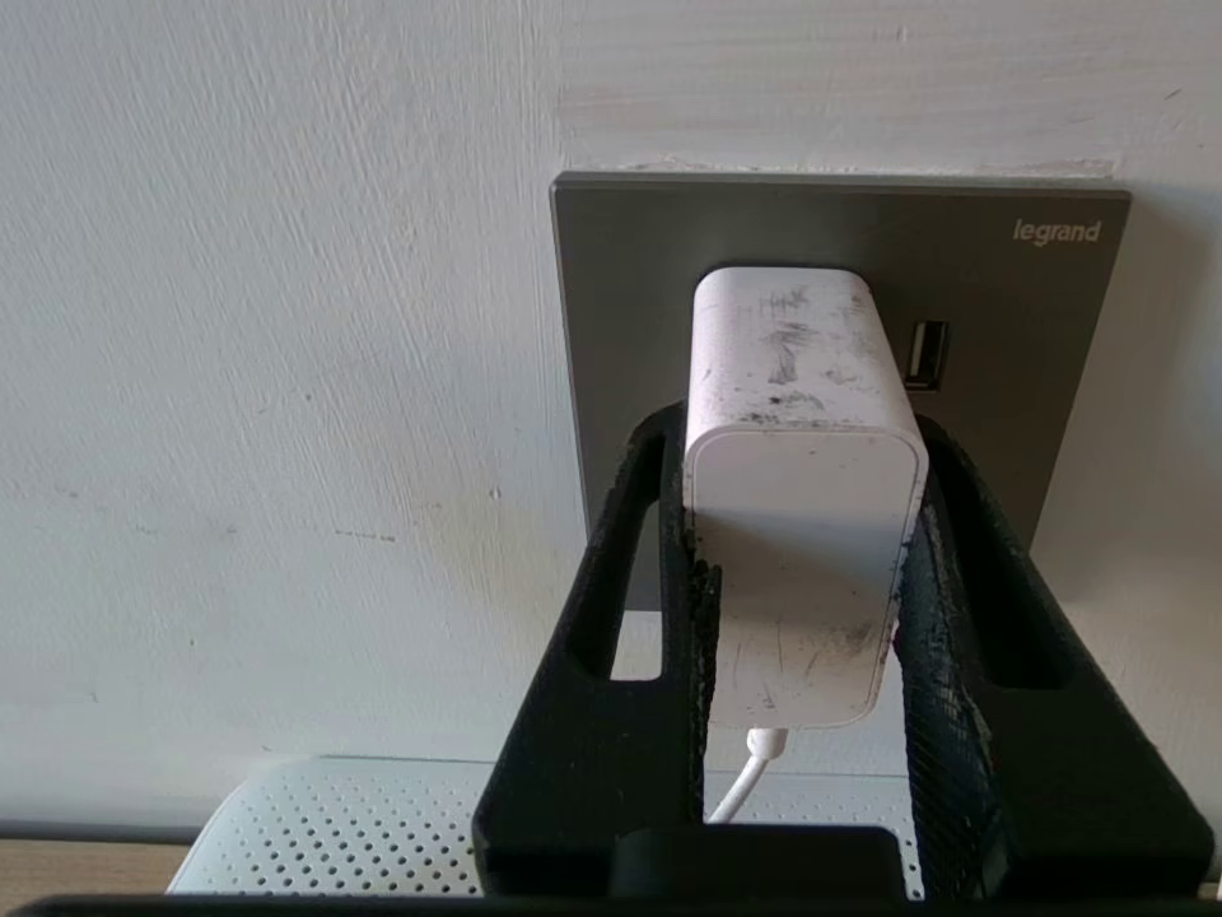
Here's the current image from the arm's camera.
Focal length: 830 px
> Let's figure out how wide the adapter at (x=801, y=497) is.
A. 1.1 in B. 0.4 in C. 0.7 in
A
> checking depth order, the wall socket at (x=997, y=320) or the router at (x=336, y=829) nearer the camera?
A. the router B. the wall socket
B
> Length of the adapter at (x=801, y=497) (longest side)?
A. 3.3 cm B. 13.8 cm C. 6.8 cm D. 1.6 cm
C
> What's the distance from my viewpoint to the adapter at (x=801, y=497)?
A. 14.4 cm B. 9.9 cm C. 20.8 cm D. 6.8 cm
B
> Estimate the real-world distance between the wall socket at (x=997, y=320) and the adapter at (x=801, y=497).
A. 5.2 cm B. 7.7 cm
A
